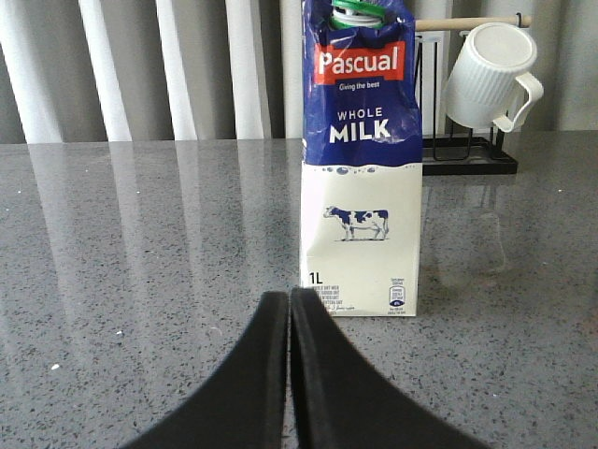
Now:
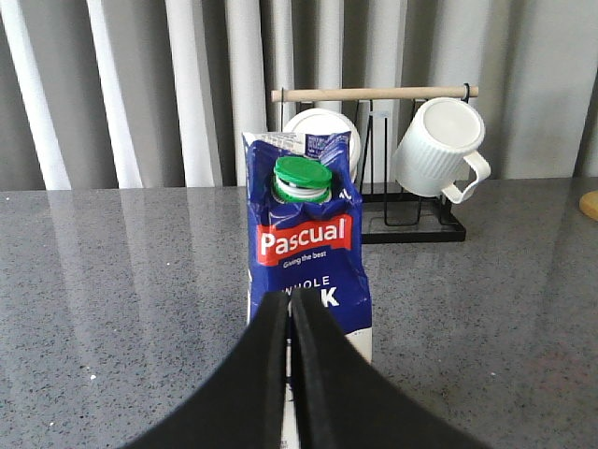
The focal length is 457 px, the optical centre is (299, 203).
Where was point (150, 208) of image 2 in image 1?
[205, 152]
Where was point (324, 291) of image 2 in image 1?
[377, 122]
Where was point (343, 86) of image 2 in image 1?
hidden
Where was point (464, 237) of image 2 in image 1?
[516, 169]
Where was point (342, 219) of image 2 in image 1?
[395, 47]
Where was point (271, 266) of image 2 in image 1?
[328, 85]
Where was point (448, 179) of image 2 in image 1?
[499, 106]
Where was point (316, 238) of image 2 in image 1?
[370, 67]
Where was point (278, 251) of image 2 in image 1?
[335, 70]
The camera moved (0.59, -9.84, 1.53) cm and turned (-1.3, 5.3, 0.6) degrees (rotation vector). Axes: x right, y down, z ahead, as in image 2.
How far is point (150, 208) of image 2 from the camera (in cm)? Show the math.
In image 1: (205, 152)
Lens distortion: small
Without the rotation = (205, 152) rotated by (1.3, -5.3, -0.6) degrees = (159, 141)
Shift in y = 141 − 208 = -67 px
Pixels from centre = 141 − 203 = -62 px
Depth = (focal length × move down − pixels from centre × move ahead) ÷ shift = (457 × (-9.84) − (-62) × 1.53) ÷ (-67) = (-4496.88 − (-94.86)) ÷ (-67) = -4402.02 ÷ (-67) = 65.7 cm
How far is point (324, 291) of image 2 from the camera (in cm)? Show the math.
In image 1: (377, 122)
Lens distortion: small
Without the rotation = (377, 122) rotated by (1.3, -5.3, -0.6) degrees = (333, 112)
Shift in y = 112 − 291 = -179 px
Pixels from centre = 112 − 203 = -91 px
Depth = (focal length × move down − pixels from centre × move ahead) ÷ shift = (457 × (-9.84) − (-91) × 1.53) ÷ (-179) = (-4496.88 − (-139.23)) ÷ (-179) = -4357.65 ÷ (-179) = 24.3 cm
